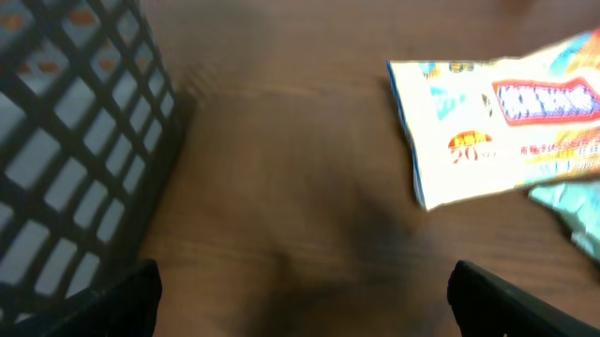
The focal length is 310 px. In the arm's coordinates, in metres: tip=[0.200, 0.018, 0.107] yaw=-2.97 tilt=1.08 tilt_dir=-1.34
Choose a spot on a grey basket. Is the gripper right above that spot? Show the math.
Grey basket: pixel (90, 126)
Spot straight below the gripper: (320, 330)
Offset right in the image ≈ -0.117 m
Offset up in the image ≈ 0.085 m
Image right, in the arm's axes = (cos(yaw), sin(yaw)) = (cos(-2.97), sin(-2.97)) = (-0.985, -0.171)
Image up, in the arm's axes = (-sin(yaw), cos(yaw)) = (0.171, -0.985)
Move = offset right · image right + offset up · image up = -0.117 · (-0.985, -0.171) + 0.085 · (0.171, -0.985) = (0.130, -0.064) m
Target = tip + move = (0.200, 0.018) + (0.130, -0.064) = (0.330, -0.046) m
Distance to move = √(0.130² + (-0.064)²) = 0.145 m
Lined up (within 0.02 m)? 0.145 ≥ 0.02, so no
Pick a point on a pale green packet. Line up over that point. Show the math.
Pale green packet: pixel (572, 197)
Spot straight below the gripper: (320, 330)
Offset right in the image ≈ 0.171 m
Offset up in the image ≈ 0.075 m
Image right, in the arm's axes = (cos(yaw), sin(yaw)) = (cos(-2.97), sin(-2.97)) = (-0.985, -0.171)
Image up, in the arm's axes = (-sin(yaw), cos(yaw)) = (0.171, -0.985)
Move = offset right · image right + offset up · image up = 0.171 · (-0.985, -0.171) + 0.075 · (0.171, -0.985) = (-0.156, -0.103) m
Target = tip + move = (0.200, 0.018) + (-0.156, -0.103) = (0.044, -0.085) m
Distance to move = √((-0.156)² + (-0.103)²) = 0.187 m
Already lined up (within 0.02 m)? 0.187 ≥ 0.02, so no
